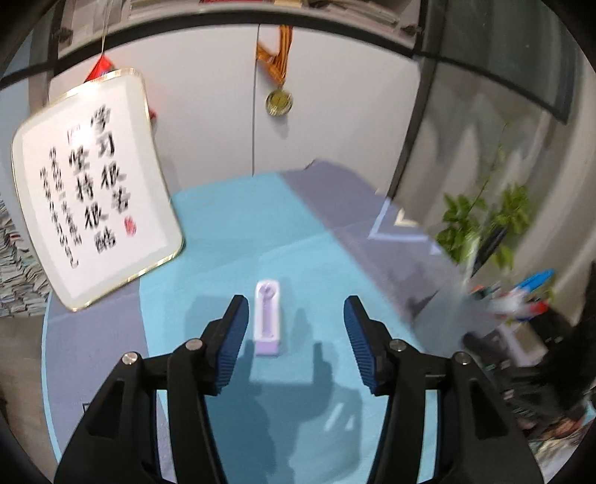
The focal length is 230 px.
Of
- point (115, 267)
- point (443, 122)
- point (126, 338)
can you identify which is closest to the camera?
point (126, 338)

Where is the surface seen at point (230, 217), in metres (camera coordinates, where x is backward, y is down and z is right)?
(-0.308, -0.035, -0.096)

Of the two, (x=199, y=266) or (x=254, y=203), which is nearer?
(x=199, y=266)

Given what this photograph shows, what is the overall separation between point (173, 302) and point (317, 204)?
0.246m

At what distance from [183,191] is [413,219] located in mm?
869

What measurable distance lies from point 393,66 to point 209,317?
748 mm

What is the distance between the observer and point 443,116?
0.590m

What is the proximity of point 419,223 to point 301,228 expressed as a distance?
74.1cm

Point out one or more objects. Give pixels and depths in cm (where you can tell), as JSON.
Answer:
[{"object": "purple-and-white eraser", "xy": [267, 318], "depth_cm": 19.4}, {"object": "framed calligraphy sign", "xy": [97, 186]}]

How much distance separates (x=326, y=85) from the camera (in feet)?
1.560

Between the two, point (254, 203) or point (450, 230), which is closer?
point (254, 203)

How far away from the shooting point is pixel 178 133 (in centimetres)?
42.4

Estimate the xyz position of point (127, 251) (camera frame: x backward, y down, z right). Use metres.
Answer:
(-0.203, 0.009, -0.192)

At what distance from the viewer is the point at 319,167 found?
45.6 centimetres

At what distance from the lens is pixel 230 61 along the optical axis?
0.357 meters

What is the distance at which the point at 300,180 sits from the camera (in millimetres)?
400

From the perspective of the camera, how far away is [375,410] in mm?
150

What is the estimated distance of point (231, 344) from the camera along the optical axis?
0.273ft
